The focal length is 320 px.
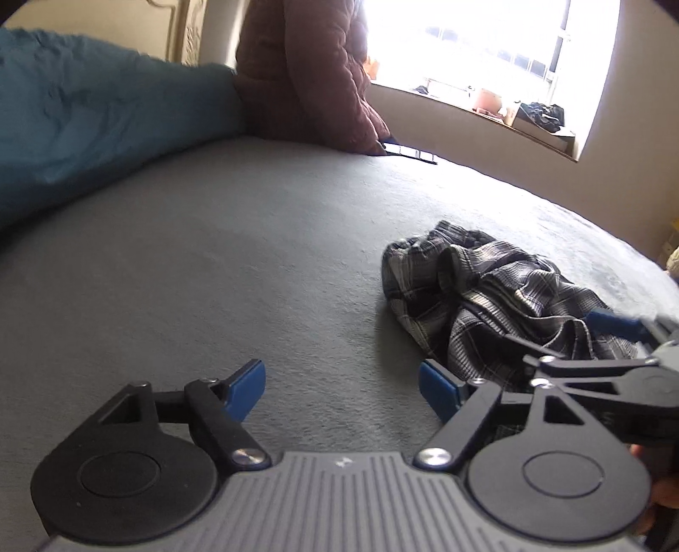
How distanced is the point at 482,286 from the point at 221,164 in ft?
1.46

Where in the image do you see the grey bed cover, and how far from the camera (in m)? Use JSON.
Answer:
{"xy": [212, 255], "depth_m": 0.273}

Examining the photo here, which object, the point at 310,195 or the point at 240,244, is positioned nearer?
the point at 240,244

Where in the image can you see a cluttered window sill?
(509, 123)

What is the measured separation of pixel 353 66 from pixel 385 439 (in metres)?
0.77

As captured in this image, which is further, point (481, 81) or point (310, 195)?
point (481, 81)

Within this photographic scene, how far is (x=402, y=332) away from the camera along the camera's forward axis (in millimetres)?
236

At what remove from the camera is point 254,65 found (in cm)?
57.7

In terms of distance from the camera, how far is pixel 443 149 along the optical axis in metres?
1.29

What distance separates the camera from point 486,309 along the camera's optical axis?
0.641 ft

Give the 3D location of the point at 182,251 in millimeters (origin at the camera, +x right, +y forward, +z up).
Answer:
(-148, 269, 38)

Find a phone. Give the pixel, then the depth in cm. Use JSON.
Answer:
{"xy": [409, 153], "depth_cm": 74.1}

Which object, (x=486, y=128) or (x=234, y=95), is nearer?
(x=234, y=95)

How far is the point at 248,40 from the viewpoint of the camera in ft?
1.80

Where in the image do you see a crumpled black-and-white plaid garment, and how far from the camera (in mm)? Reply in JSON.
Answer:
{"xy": [488, 297], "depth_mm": 206}

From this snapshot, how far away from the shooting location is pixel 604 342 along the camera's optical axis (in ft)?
0.57

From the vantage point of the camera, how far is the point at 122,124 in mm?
339

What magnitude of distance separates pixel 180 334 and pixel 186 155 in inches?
17.28

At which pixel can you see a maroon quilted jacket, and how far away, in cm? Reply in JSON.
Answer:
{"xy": [305, 72], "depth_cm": 54.6}

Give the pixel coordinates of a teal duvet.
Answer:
(85, 111)

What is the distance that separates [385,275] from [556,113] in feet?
5.63

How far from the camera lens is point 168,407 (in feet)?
0.28

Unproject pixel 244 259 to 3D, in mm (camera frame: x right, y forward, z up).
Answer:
(-86, 276, 29)
